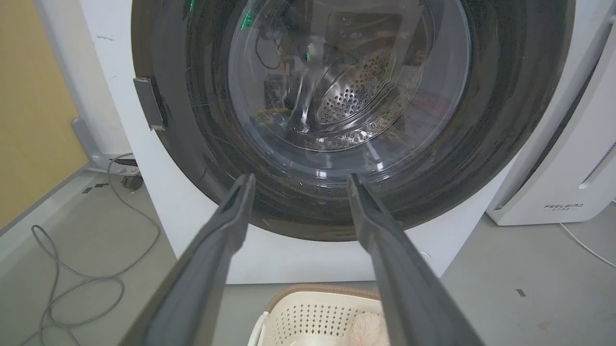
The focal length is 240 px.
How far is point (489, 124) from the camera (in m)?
0.30
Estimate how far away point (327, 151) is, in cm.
39.5
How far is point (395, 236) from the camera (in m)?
0.07
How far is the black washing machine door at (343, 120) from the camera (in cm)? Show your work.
Actual size ≈ 48.6 cm
Endpoints: (147, 120), (539, 120)
Apparent size = 539 − 147 = 392 px
Distance from the camera = focal length × actual size / apparent size = 240 × 48.6 / 392 = 29.8 cm
